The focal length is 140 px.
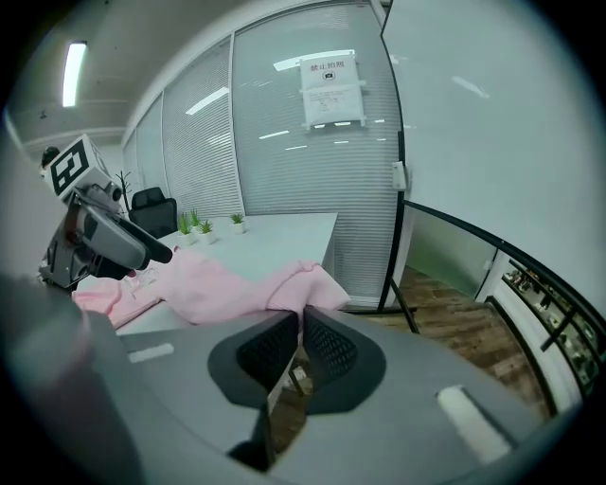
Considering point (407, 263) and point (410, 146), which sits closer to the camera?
point (410, 146)

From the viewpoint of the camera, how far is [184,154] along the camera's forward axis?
101.0 cm

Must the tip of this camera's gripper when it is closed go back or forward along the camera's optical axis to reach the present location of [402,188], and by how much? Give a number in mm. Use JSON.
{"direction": "forward", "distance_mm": 390}

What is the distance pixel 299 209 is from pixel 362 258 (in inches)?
20.68

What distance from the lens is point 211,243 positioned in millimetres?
498

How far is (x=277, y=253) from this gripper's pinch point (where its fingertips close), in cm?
27.7

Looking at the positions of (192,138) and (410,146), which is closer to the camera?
(410,146)

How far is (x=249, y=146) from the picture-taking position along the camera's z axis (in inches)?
33.05

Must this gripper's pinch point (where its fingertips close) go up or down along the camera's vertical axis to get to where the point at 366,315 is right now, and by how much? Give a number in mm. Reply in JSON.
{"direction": "down", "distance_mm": 521}

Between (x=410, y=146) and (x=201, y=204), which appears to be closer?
(x=410, y=146)

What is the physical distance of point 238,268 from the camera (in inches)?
12.55

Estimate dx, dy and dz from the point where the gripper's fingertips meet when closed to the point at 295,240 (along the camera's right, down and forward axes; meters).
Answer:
(-0.016, -0.045, 0.346)

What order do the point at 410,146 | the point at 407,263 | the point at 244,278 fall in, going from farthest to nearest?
the point at 407,263
the point at 410,146
the point at 244,278

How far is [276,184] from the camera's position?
2.922 ft

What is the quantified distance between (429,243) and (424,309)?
1.902 feet

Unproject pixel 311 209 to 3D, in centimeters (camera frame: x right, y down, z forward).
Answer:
(5.6, -17.5, 89.1)

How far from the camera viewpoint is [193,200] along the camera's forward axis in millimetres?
1164

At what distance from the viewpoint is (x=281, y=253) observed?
0.38 metres

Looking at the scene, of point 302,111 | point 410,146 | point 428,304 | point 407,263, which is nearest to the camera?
point 410,146

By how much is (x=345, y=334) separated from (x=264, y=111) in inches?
43.81

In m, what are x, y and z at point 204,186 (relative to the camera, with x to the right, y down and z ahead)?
(-0.848, -0.445, 1.061)

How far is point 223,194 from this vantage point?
1.03 metres

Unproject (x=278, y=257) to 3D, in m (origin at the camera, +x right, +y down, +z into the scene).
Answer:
(-0.061, 0.050, 0.358)

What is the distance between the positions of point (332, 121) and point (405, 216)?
66.5cm

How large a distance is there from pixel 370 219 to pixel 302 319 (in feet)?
2.75

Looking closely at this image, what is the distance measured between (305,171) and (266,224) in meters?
0.41

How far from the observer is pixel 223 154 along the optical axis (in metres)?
0.91
